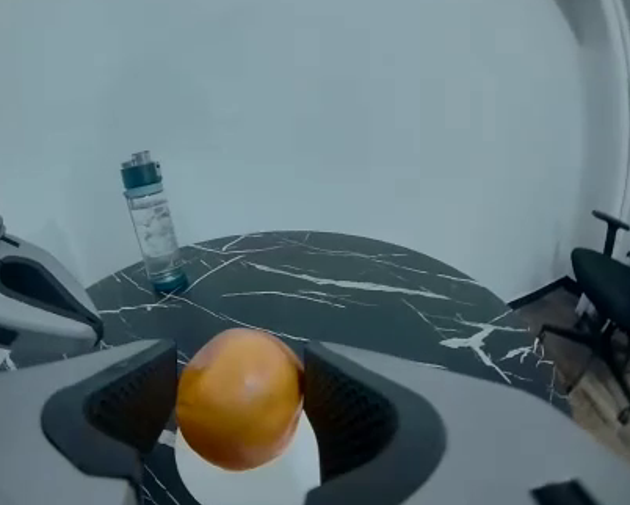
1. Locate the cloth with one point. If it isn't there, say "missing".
missing
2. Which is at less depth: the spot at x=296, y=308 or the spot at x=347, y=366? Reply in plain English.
I'd say the spot at x=347, y=366.
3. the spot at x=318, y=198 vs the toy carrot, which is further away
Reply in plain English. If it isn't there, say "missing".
missing
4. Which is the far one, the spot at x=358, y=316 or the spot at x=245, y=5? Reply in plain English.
The spot at x=245, y=5 is farther.
